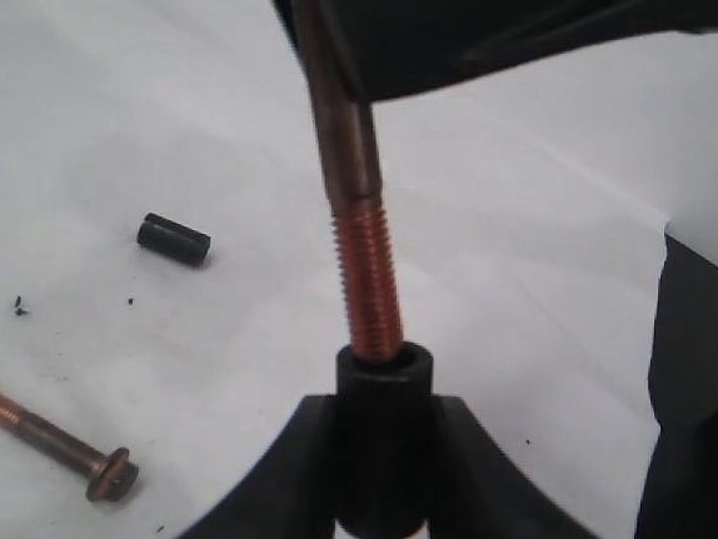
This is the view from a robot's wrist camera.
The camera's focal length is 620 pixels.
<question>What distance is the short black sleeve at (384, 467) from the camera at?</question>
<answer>4.1 inches</answer>
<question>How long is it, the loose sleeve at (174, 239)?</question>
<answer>1.4 inches</answer>
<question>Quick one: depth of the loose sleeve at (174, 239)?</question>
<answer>12.9 inches</answer>
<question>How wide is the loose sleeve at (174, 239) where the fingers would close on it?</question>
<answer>0.7 inches</answer>
